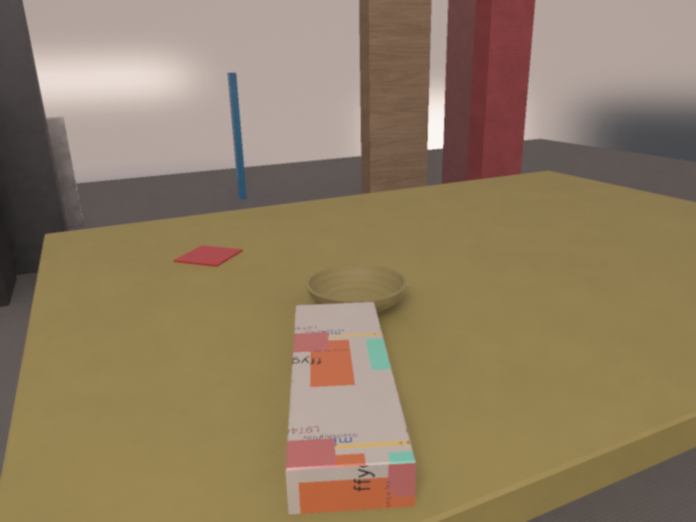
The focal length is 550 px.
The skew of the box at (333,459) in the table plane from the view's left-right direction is 86 degrees.
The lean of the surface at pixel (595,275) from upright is 90 degrees.
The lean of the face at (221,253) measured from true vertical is 90 degrees.
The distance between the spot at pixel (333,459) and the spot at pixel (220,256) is 0.417 metres.
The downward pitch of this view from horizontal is 20 degrees.
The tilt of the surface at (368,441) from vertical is 90 degrees.
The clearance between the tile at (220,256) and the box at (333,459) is 0.203 metres.
